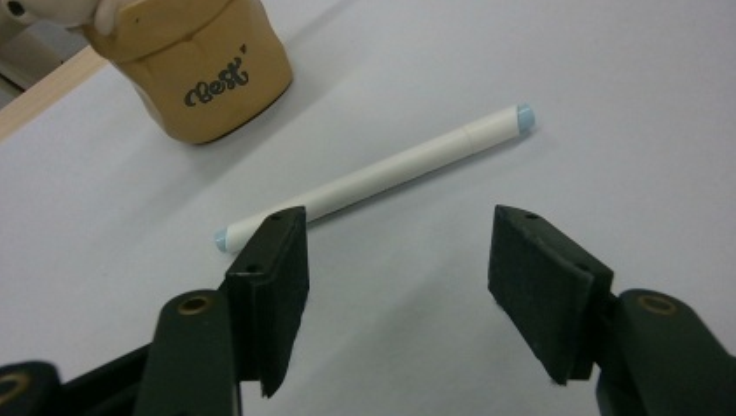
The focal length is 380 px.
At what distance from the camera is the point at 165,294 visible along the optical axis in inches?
6.76

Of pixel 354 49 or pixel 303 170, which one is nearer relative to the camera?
pixel 303 170

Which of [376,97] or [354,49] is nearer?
[376,97]

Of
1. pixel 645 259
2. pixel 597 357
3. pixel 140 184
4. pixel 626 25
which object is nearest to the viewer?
pixel 597 357

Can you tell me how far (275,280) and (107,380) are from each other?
3.0 centimetres

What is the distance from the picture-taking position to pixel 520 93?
0.171 m

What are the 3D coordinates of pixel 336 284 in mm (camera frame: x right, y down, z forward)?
(-13, 31, 153)

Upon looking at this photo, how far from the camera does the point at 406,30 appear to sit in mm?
210

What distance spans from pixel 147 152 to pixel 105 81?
0.097 meters

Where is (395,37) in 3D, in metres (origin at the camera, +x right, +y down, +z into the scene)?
(0.016, -0.095, 0.209)

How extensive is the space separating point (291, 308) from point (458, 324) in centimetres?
7.3

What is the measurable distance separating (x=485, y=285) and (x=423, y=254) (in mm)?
26

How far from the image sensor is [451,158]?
15.7 centimetres

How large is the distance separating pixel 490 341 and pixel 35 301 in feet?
0.720

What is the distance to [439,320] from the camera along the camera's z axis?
13.6 centimetres

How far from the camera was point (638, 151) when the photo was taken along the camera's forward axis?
14.5 cm

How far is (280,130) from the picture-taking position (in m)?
0.200

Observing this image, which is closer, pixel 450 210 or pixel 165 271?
pixel 450 210

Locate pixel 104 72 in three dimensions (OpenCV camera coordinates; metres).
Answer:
(-0.195, -0.100, 0.276)

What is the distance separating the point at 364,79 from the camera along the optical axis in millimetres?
201

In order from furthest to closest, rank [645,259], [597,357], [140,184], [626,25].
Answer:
[140,184] > [626,25] > [645,259] > [597,357]

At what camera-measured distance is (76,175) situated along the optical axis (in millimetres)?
229

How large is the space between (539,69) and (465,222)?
0.279 feet
